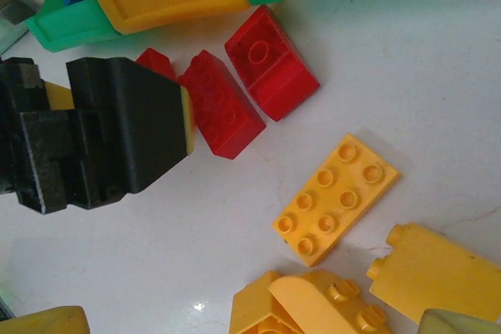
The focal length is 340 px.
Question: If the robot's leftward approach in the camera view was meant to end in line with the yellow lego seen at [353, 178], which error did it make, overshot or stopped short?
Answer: Overshot

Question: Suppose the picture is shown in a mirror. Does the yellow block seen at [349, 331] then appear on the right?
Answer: No

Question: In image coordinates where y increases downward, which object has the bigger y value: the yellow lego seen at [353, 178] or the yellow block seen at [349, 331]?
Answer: The yellow block

